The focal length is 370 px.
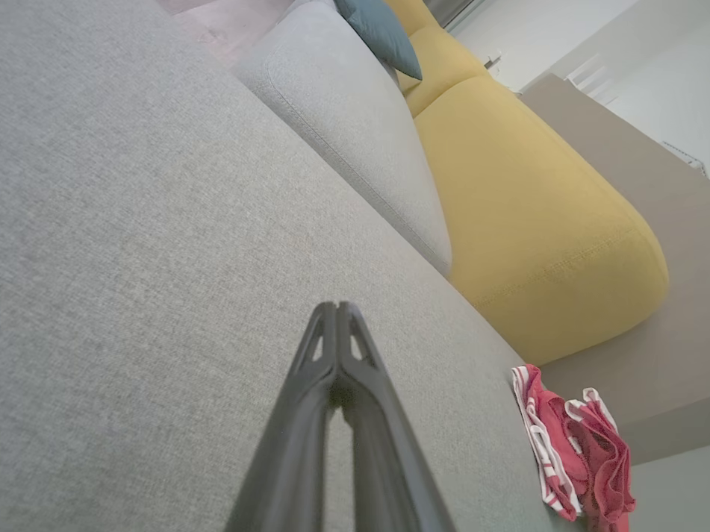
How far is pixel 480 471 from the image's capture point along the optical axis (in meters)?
0.30

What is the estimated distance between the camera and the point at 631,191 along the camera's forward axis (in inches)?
41.51

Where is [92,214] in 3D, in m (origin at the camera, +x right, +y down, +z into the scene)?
(-0.122, -0.024, 0.162)

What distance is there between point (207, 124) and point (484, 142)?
1.02 meters

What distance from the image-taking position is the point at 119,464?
0.407 feet

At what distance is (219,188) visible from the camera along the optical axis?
0.782ft

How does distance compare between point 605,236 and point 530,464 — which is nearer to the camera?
point 530,464

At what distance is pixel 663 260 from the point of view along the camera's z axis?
746 millimetres

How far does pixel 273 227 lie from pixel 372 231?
169mm

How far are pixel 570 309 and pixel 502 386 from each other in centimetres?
41.2

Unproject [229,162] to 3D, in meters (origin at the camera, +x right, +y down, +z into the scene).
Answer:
(-0.091, -0.075, 0.263)

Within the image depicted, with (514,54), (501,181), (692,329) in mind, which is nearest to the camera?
(692,329)

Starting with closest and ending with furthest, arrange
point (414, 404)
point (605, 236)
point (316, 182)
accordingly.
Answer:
point (414, 404)
point (316, 182)
point (605, 236)

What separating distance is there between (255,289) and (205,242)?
0.04m

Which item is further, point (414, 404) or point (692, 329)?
point (692, 329)

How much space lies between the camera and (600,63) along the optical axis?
5.619 ft

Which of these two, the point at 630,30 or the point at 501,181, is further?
the point at 630,30

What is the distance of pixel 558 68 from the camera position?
174.5 cm

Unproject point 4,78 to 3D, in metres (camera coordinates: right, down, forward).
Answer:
(-0.170, -0.092, 0.163)

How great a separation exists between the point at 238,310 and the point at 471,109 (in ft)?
4.41

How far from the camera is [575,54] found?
5.583 feet

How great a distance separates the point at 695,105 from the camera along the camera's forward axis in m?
1.43

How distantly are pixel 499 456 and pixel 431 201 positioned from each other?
0.62m
